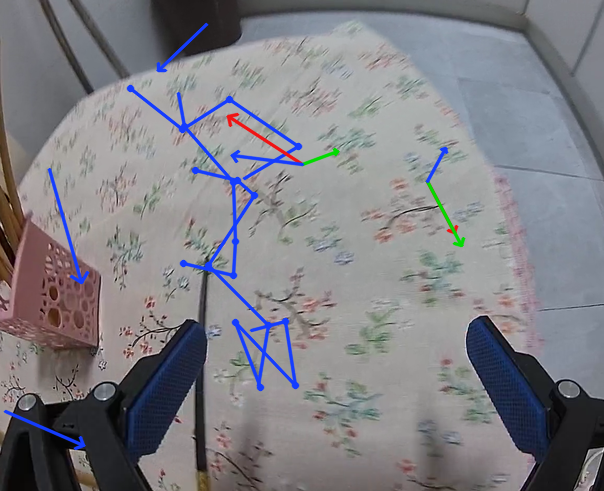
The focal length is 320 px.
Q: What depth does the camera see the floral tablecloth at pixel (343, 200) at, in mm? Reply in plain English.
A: The distance between the lens and the floral tablecloth at pixel (343, 200) is 240 millimetres.
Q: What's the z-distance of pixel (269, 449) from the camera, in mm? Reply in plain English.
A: The camera is separated from pixel (269, 449) by 178 millimetres.
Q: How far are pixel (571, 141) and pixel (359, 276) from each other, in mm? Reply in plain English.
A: The 3D distance between pixel (571, 141) and pixel (359, 276) comes to 747 millimetres.
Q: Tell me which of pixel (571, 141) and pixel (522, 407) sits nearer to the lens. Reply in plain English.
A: Between pixel (571, 141) and pixel (522, 407), the one that comes first in depth is pixel (522, 407).
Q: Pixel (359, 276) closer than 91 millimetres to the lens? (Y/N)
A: N
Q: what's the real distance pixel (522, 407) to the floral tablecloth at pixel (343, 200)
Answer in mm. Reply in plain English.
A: The real-world distance between pixel (522, 407) and the floral tablecloth at pixel (343, 200) is approximately 196 millimetres.
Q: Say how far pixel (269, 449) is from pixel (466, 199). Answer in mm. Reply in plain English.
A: A string stretched from pixel (269, 449) to pixel (466, 199) would measure 232 millimetres.
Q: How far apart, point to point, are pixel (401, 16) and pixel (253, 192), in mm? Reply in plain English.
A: The straight-line distance between pixel (401, 16) and pixel (253, 192) is 984 millimetres.
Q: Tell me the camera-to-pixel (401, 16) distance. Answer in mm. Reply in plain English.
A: Seen from the camera, pixel (401, 16) lies at a depth of 835 millimetres.
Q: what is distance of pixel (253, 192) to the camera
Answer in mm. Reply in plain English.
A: From where the picture was taken, pixel (253, 192) is about 258 millimetres away.
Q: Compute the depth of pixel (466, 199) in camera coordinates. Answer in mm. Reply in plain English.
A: Pixel (466, 199) has a depth from the camera of 229 millimetres.
